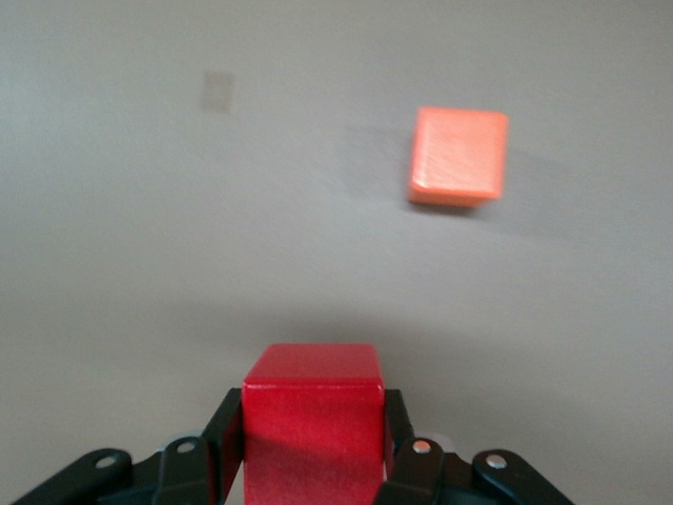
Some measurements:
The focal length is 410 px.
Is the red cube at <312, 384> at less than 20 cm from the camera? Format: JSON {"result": true}
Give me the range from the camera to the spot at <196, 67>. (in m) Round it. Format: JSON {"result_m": 0.29}
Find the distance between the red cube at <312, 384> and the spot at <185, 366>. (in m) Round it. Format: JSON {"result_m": 0.20}
